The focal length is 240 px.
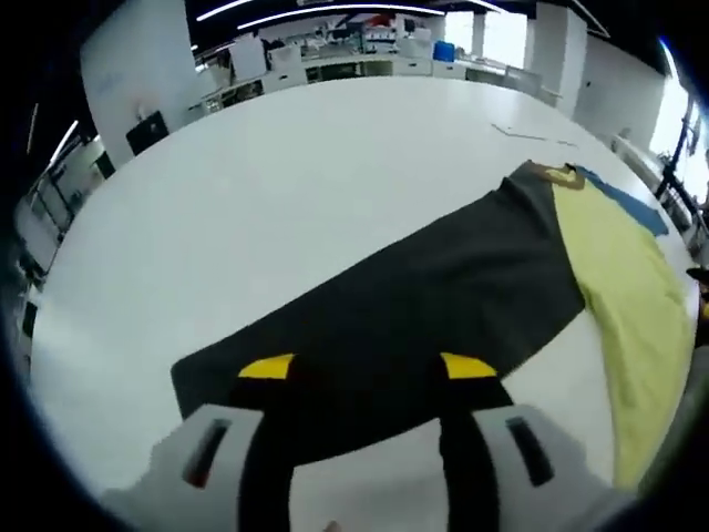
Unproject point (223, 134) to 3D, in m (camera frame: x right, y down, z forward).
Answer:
(-0.323, -0.285, 0.406)

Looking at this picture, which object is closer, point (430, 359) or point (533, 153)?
point (430, 359)

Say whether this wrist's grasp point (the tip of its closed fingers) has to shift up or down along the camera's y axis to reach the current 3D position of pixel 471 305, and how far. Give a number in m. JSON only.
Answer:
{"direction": "up", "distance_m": 0.020}

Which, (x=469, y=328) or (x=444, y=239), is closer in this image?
(x=469, y=328)

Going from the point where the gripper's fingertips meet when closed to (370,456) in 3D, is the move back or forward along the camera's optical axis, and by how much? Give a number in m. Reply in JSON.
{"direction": "back", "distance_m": 0.031}

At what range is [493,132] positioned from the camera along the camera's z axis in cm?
32.6

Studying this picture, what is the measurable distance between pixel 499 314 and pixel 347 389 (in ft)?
0.354

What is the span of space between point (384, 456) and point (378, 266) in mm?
125

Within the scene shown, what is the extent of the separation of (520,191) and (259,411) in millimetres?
278

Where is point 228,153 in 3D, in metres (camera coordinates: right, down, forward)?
(-0.234, -0.183, 0.323)

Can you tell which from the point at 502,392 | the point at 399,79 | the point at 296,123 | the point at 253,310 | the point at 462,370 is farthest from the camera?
the point at 399,79

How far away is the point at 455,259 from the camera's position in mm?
164

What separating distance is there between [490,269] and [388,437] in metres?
0.133

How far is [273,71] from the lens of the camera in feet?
4.592

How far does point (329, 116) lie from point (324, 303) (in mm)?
369

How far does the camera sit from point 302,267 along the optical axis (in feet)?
0.560

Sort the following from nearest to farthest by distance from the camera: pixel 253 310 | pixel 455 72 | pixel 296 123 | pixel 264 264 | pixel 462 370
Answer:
pixel 462 370, pixel 253 310, pixel 264 264, pixel 296 123, pixel 455 72

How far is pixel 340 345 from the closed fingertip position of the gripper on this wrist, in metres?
0.014

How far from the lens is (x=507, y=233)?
17.7 cm

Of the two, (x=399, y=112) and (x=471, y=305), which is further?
(x=399, y=112)

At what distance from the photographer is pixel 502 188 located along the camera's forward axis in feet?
0.701

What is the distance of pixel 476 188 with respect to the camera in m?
0.219

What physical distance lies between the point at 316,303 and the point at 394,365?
65 millimetres

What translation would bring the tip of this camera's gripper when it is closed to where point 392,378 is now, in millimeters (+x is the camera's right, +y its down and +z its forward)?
(18, 16, -6)

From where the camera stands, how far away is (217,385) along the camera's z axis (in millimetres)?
114

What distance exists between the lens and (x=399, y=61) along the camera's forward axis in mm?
1567

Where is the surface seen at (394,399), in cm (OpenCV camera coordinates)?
(1.7, 7.7, 11.1)
